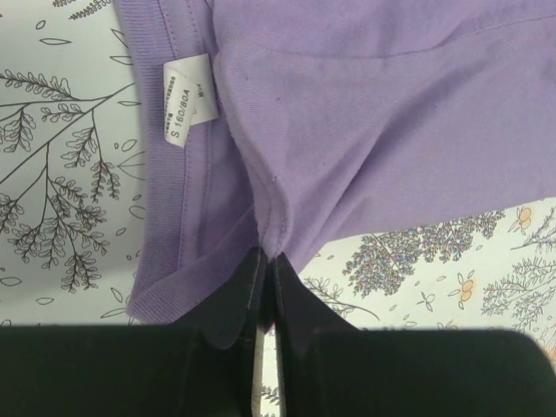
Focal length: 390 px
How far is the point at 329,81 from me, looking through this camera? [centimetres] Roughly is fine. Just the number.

16

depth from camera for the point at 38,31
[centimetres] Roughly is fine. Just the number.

13

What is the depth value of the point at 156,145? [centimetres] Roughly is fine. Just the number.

15

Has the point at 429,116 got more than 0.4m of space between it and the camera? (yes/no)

no

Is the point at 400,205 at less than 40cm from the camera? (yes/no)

yes

